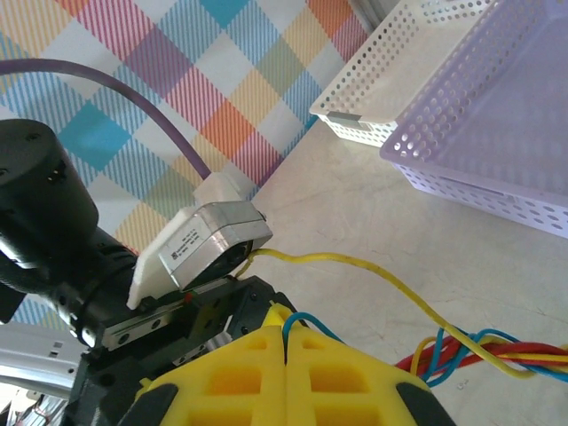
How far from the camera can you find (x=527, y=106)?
1.373 feet

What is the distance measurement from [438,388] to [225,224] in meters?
0.276

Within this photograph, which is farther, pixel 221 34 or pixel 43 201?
pixel 221 34

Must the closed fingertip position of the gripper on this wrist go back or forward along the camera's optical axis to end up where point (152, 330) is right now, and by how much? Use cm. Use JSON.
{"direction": "forward", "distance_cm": 8.8}

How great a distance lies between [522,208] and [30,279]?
37.9cm

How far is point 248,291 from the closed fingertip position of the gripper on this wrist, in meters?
0.144

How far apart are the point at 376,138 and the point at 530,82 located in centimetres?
19.9

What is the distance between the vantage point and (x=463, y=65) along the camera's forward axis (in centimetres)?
44.6

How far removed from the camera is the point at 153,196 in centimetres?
68.1

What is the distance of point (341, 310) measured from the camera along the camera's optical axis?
1.406 ft

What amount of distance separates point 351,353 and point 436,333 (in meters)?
0.312

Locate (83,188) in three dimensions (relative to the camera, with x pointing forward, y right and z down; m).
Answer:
(0.195, -0.111, -0.014)

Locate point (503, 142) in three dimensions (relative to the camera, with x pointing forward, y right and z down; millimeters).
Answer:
(412, 267, -86)

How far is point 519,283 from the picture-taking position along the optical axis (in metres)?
0.318

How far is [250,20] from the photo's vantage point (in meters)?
0.673

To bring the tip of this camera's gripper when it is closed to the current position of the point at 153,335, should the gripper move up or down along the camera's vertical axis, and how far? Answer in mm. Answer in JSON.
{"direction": "down", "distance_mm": 30}

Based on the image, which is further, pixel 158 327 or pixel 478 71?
pixel 478 71

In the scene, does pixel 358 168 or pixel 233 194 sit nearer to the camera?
pixel 233 194

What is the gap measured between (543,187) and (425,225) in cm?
12.2

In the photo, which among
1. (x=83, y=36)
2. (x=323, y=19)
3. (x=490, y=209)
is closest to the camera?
(x=490, y=209)

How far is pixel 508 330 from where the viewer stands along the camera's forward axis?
0.303 m

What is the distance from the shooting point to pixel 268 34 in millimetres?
697

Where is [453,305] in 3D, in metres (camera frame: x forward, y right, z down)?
(0.346, 0.173, 0.091)

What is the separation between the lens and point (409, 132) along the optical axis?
432 mm

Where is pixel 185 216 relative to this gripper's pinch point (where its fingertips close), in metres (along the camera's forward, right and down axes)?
(0.063, -0.044, -0.034)

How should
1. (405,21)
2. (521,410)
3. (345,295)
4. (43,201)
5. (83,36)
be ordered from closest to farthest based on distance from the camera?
(43,201), (521,410), (345,295), (83,36), (405,21)

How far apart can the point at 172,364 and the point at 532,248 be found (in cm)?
33.3
